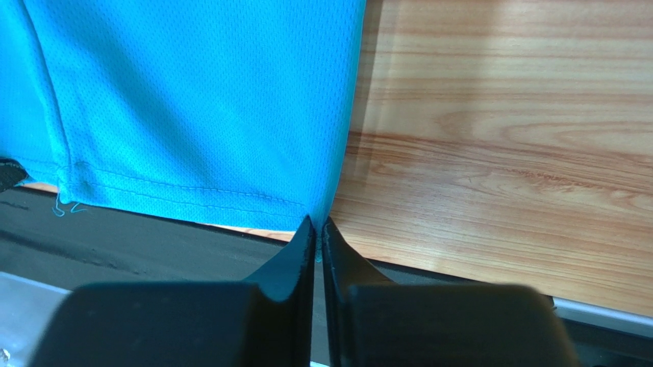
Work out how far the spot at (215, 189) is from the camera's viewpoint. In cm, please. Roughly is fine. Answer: About 15 cm
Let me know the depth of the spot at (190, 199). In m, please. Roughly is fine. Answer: About 0.15 m
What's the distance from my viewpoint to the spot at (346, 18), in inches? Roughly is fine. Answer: About 4 in
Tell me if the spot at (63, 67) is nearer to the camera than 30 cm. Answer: Yes
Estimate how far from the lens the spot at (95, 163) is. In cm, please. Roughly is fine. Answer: About 16 cm
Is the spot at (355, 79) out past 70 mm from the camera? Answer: Yes
